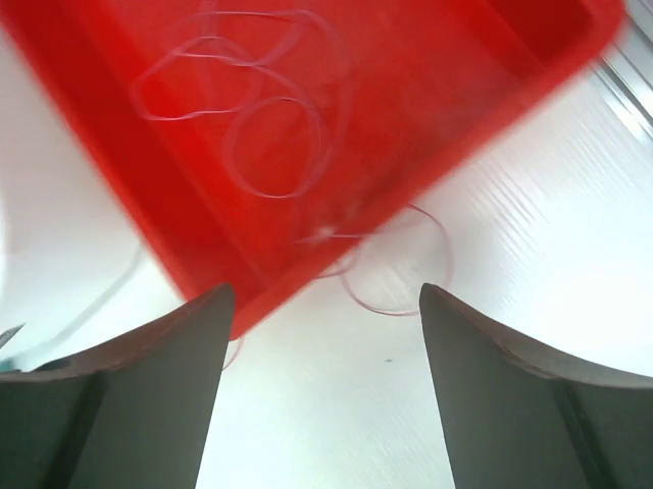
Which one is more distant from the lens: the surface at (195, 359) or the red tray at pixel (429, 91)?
Looks like the red tray at pixel (429, 91).
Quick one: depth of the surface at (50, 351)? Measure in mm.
Roughly 427 mm from the viewpoint.
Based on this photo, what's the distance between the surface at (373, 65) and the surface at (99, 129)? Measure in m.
Roughly 0.206 m in a straight line.
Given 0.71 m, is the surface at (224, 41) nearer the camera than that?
Yes.
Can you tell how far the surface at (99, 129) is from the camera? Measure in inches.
The depth is 11.4 in.
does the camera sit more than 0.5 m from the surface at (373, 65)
No.
